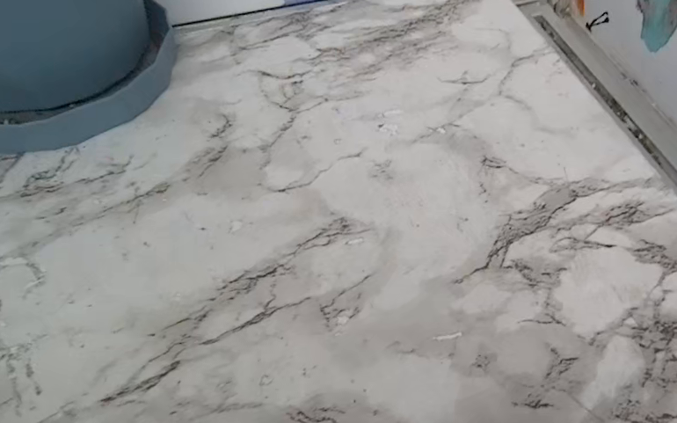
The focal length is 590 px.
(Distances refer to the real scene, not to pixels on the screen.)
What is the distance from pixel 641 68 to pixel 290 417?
1.117 feet

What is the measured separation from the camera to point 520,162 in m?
0.32

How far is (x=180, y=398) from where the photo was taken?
258 millimetres

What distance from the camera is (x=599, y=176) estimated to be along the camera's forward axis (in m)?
0.31

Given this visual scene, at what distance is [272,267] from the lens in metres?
0.29

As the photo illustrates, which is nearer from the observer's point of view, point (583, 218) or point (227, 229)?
point (583, 218)

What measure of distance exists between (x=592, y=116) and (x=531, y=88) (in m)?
0.04

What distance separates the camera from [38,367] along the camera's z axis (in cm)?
27.7

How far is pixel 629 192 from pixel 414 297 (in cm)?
13.4

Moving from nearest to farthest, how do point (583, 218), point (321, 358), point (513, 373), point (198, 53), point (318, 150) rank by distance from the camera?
point (513, 373)
point (321, 358)
point (583, 218)
point (318, 150)
point (198, 53)

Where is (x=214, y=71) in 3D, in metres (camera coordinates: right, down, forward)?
(-0.069, -0.077, 0.398)

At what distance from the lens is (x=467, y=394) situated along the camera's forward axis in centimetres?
23.7

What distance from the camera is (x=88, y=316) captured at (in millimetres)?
291

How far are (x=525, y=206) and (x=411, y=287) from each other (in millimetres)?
77

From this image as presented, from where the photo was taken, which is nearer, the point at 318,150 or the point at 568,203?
the point at 568,203

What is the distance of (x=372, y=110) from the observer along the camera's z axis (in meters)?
0.36

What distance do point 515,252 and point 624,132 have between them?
117 mm

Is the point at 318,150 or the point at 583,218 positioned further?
the point at 318,150

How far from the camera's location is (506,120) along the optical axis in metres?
0.34

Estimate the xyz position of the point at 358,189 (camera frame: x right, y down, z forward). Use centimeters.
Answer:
(1.3, -1.0, 32.1)

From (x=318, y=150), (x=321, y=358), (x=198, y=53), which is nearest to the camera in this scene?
(x=321, y=358)

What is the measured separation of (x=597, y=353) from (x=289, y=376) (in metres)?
0.13

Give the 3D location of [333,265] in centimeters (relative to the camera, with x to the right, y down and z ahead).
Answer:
(0.0, 2.4, 29.1)
